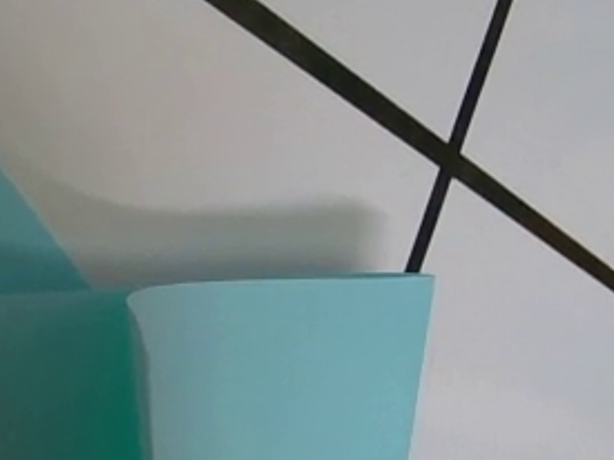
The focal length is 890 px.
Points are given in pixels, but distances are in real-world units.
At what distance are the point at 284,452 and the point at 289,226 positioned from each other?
3.1cm

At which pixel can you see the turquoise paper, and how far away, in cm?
(271,423), 11.7 cm

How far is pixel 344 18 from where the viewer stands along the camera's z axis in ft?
0.405

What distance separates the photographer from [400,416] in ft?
0.451

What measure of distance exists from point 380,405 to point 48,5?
0.247ft

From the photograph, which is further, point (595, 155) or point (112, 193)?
point (595, 155)

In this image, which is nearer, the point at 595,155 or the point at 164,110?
the point at 164,110

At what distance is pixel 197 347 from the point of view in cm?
10.6

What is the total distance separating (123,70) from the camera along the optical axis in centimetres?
9.8

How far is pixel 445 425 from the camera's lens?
0.519ft

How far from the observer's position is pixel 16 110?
89 mm

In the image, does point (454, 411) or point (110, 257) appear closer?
point (110, 257)

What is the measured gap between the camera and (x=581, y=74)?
0.173m

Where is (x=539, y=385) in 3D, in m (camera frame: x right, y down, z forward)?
(0.044, 0.030, 0.181)

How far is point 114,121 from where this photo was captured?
0.098 metres

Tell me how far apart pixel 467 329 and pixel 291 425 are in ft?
0.162

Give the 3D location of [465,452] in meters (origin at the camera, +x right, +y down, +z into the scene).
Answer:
(0.028, 0.040, 0.165)

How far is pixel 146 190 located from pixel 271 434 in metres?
0.038
